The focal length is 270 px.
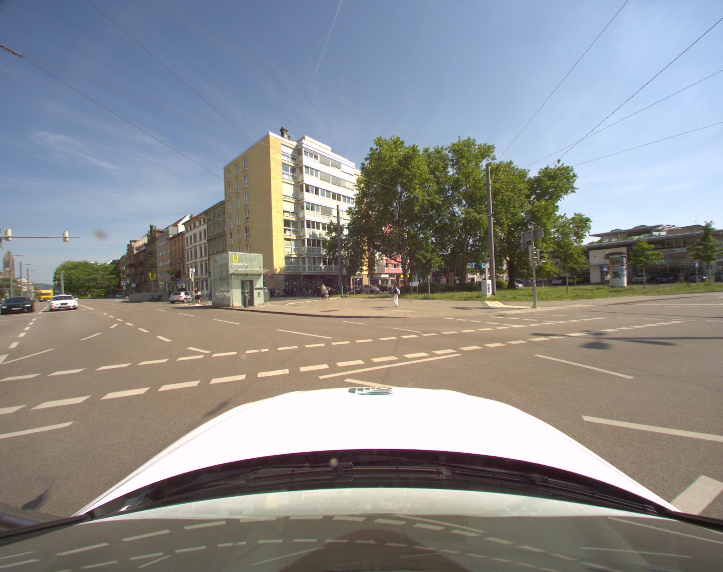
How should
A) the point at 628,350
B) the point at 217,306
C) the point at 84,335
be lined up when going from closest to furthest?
the point at 628,350
the point at 84,335
the point at 217,306

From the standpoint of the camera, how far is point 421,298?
2210 cm

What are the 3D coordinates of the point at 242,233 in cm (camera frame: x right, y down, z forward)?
(-1988, -803, 4340)

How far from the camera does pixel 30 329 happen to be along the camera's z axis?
11781mm

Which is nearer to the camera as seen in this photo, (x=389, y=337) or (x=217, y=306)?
(x=389, y=337)

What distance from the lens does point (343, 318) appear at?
12476mm

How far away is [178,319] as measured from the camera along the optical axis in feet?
46.5

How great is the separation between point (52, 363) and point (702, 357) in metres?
12.7

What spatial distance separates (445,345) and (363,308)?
10801 mm

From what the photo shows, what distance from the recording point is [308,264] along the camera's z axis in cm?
4034

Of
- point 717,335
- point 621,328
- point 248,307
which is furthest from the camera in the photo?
point 248,307

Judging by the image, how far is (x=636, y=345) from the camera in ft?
18.8

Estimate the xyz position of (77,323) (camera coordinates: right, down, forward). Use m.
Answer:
(-14.56, 1.91, 13.62)

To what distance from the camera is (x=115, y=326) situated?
11853mm

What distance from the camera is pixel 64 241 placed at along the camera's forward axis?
2077 cm

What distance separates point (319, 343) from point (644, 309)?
1542cm

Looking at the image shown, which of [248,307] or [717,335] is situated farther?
[248,307]

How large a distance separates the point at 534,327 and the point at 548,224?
3049 cm

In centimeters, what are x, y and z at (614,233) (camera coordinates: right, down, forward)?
(5091, -1024, 5542)

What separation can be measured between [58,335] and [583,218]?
48036 millimetres

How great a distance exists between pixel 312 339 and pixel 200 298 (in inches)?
957

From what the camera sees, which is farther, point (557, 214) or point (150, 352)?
point (557, 214)

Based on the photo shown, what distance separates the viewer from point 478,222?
1124 inches
